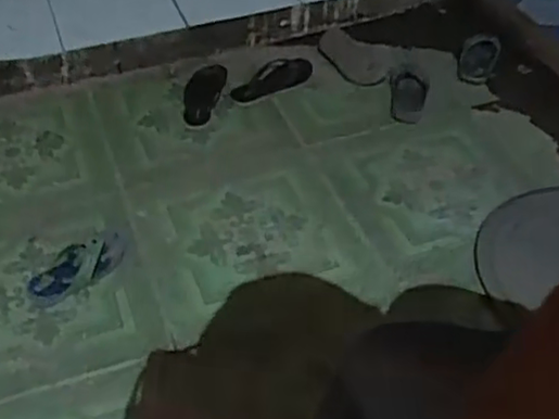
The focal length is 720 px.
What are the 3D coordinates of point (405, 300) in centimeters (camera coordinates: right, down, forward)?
(21.2, 15.4, 125.4)

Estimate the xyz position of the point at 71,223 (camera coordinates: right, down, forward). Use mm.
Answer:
(-399, 26, 1348)

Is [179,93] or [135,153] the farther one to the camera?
[179,93]

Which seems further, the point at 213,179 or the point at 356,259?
the point at 213,179

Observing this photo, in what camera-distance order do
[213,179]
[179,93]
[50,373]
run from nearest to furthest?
[50,373], [213,179], [179,93]

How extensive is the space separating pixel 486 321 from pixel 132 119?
0.848 meters

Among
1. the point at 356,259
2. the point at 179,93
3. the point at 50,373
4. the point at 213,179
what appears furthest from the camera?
the point at 179,93

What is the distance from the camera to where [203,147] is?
4.904 feet

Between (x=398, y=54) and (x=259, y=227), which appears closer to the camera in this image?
(x=259, y=227)

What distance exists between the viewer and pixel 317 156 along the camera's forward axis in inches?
57.94

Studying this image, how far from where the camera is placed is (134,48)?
5.349 feet

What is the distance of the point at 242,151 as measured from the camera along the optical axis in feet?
4.858

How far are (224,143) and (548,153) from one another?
65.1 centimetres

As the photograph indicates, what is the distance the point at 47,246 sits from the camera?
4.259ft

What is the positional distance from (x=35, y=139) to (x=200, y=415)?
0.757m

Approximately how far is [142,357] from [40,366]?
16.6 centimetres

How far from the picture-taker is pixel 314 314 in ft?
4.033

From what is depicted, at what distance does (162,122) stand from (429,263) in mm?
643

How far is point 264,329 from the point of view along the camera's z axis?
3.947ft

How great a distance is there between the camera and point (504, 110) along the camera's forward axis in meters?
1.583

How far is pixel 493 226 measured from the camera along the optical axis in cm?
135.9

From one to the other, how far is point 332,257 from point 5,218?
62.0cm

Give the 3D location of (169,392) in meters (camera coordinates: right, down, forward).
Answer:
(-0.165, 0.274, 1.076)
